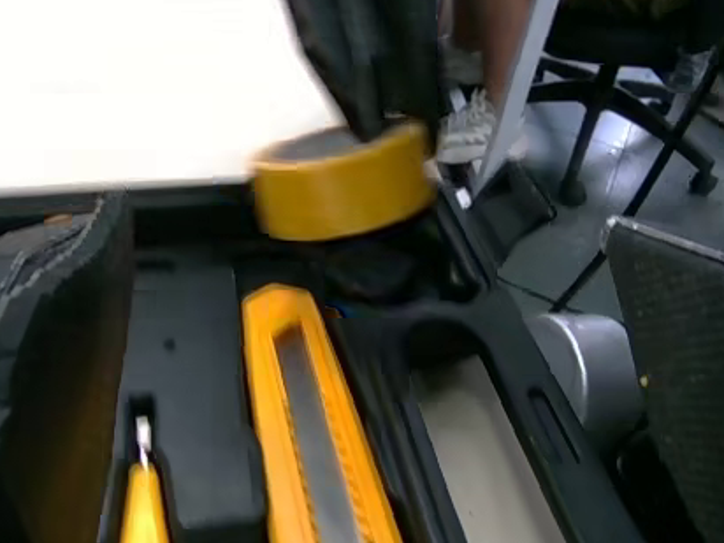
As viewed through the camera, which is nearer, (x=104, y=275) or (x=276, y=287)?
(x=104, y=275)

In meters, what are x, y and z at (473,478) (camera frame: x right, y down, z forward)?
(0.031, 0.059, 0.195)

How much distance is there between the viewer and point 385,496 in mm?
174

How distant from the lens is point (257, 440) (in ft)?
0.606

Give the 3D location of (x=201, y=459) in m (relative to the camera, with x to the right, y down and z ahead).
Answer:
(-0.042, 0.049, 0.176)

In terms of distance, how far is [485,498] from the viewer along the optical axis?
7.49 inches

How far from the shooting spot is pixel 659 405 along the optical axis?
0.088 metres

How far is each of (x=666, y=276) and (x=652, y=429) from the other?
2.0cm

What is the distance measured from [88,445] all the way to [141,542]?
9.6 cm

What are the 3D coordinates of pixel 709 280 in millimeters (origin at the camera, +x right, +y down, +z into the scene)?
(38, 1, 77)

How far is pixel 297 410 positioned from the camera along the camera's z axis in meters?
0.192

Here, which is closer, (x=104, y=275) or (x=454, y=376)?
(x=104, y=275)

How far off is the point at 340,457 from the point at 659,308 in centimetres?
11.1

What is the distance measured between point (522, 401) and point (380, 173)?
0.079 m

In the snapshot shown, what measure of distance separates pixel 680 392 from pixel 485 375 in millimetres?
136

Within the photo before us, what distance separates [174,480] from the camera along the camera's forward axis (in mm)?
170

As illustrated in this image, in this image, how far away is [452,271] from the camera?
23.1cm

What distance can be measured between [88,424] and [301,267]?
162 millimetres

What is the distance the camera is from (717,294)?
75mm

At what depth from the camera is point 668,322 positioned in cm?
8.5

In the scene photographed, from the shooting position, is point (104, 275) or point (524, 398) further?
point (524, 398)
